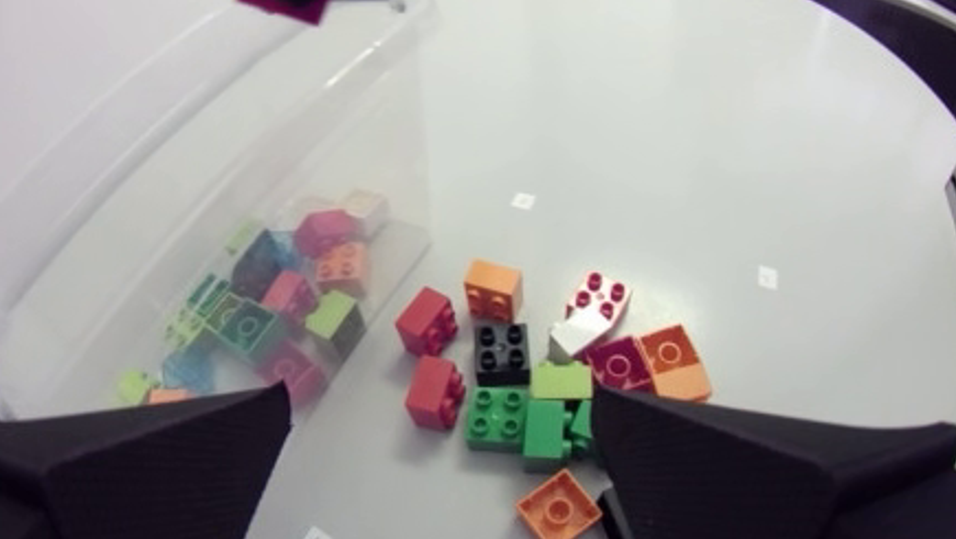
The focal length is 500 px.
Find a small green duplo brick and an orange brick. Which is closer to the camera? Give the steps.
Small green duplo brick: pixel (543, 441), depth ≈ 23.3 cm
Orange brick: pixel (491, 282), depth ≈ 29.8 cm
Compare the depths: 23.3 < 29.8
Closer: small green duplo brick
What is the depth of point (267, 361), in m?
0.23
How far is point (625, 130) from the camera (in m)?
0.42
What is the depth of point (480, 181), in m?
0.40
